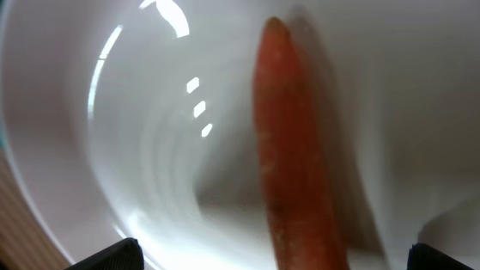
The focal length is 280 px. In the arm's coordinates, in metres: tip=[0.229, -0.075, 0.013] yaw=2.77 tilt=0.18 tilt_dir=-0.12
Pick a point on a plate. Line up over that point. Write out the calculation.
Plate: pixel (147, 146)
Where the gripper would land: (275, 243)
Error right in the picture ≈ -0.051 m
Error up in the picture ≈ 0.028 m
Picture right, in the arm's axes = (cos(yaw), sin(yaw)) = (cos(2.77), sin(2.77)) = (-0.932, 0.363)
Picture up, in the arm's axes = (-sin(yaw), cos(yaw)) = (-0.363, -0.932)
Move = error right · picture right + error up · picture up = -0.051 · (-0.932, 0.363) + 0.028 · (-0.363, -0.932) = (0.037, -0.045) m
New position = tip + move = (0.229, -0.075) + (0.037, -0.045) = (0.266, -0.120) m
Distance to move = √(0.037² + (-0.045)²) = 0.058 m
Lined up to begin with (within 0.02 m)? 0.058 ≥ 0.02, so no
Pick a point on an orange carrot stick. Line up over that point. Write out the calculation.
Orange carrot stick: pixel (296, 173)
Where the gripper would land: (275, 243)
Error right in the picture ≈ 0.006 m
Error up in the picture ≈ 0.028 m
Picture right, in the arm's axes = (cos(yaw), sin(yaw)) = (cos(2.77), sin(2.77)) = (-0.932, 0.363)
Picture up, in the arm's axes = (-sin(yaw), cos(yaw)) = (-0.363, -0.932)
Move = error right · picture right + error up · picture up = 0.006 · (-0.932, 0.363) + 0.028 · (-0.363, -0.932) = (-0.016, -0.024) m
New position = tip + move = (0.229, -0.075) + (-0.016, -0.024) = (0.213, -0.099) m
Distance to move = √((-0.016)² + (-0.024)²) = 0.029 m
Lined up to begin with (within 0.02 m)? 0.029 ≥ 0.02, so no
